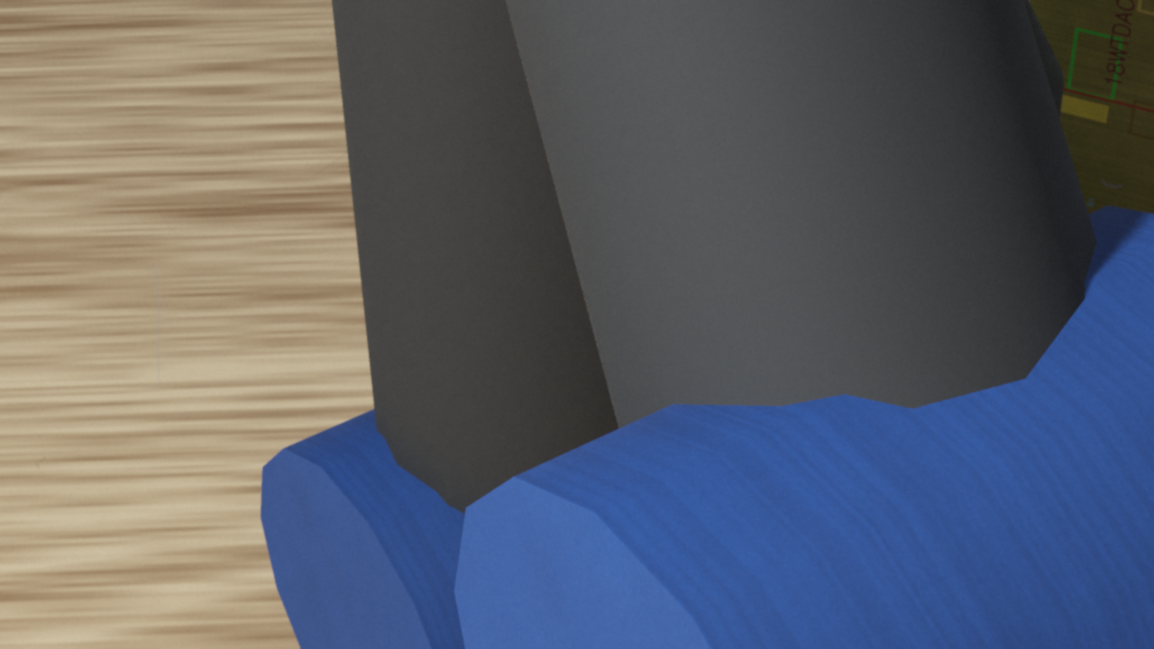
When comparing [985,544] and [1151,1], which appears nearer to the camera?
[985,544]

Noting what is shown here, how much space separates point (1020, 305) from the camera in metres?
0.367

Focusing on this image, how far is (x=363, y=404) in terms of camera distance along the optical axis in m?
0.876

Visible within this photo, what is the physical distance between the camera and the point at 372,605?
2.059 feet

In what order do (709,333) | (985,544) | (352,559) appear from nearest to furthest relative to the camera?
(985,544) < (709,333) < (352,559)

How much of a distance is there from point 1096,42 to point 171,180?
1.071ft

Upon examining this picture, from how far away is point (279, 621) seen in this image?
806 mm

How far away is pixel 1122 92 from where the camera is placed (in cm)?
85.1

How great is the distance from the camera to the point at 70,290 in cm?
91.9

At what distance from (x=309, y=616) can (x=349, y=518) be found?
6.2cm

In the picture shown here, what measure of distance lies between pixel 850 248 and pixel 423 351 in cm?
23.9

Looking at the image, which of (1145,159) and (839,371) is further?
(1145,159)

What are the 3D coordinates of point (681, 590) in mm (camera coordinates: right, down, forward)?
(13, 32, 334)

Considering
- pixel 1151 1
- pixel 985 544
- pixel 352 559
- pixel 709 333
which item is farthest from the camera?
pixel 1151 1

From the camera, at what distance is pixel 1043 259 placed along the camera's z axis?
372 mm

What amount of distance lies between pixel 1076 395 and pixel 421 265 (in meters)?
0.237

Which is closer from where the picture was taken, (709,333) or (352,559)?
(709,333)

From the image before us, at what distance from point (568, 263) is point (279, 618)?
0.272 metres

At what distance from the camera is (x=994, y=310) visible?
36.4cm

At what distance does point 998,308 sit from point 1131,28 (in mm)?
492

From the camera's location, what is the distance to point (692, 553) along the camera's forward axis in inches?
13.36

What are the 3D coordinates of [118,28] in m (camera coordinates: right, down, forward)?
(-0.172, -0.111, 1.033)

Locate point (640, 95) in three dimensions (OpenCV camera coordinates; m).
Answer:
(0.009, -0.031, 0.376)
